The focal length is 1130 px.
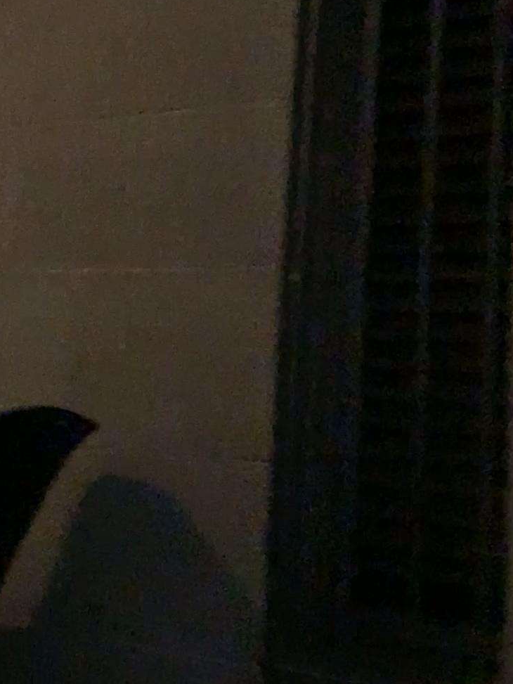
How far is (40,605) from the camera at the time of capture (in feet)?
6.13

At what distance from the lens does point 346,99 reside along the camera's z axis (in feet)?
6.37

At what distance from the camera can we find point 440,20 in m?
1.96

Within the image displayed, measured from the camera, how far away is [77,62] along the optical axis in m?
1.96

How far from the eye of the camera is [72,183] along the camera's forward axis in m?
1.94

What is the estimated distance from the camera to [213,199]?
181 cm

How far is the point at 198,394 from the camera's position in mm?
1784

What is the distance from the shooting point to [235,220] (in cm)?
179

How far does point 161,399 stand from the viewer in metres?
1.81
